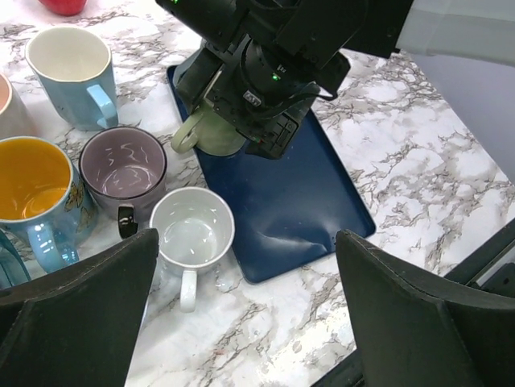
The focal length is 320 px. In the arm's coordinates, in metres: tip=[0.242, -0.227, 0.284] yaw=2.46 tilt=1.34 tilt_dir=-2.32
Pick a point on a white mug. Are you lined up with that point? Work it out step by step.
White mug: at (194, 221)
Spot straight below the gripper: (198, 306)
Offset right in the image ~ -0.014 m
Offset up in the image ~ 0.105 m
Image right, in the arm's axes = (cos(yaw), sin(yaw)) = (cos(2.46), sin(2.46)) = (-0.777, 0.630)
Image up, in the arm's axes = (-sin(yaw), cos(yaw)) = (-0.630, -0.777)
Move = offset right * image right + offset up * image up = -0.014 * (-0.777, 0.630) + 0.105 * (-0.630, -0.777) = (-0.055, -0.090) m
Goal = tip + move = (0.242, -0.227) + (-0.055, -0.090) = (0.187, -0.317) m
Distance to move = sqrt((-0.055)**2 + (-0.090)**2) = 0.105 m
Lined up (within 0.02 m)? 0.105 >= 0.02, so no
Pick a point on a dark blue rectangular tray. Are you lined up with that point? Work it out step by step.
Dark blue rectangular tray: at (290, 203)
Spot straight below the gripper: (198, 306)
Offset right in the image ~ 0.123 m
Offset up in the image ~ 0.147 m
Image right, in the arm's axes = (cos(yaw), sin(yaw)) = (cos(2.46), sin(2.46)) = (-0.777, 0.630)
Image up, in the arm's axes = (-sin(yaw), cos(yaw)) = (-0.630, -0.777)
Move = offset right * image right + offset up * image up = 0.123 * (-0.777, 0.630) + 0.147 * (-0.630, -0.777) = (-0.188, -0.037) m
Goal = tip + move = (0.242, -0.227) + (-0.188, -0.037) = (0.054, -0.264) m
Distance to move = sqrt((-0.188)**2 + (-0.037)**2) = 0.192 m
Lined up (within 0.02 m)? 0.192 >= 0.02, so no
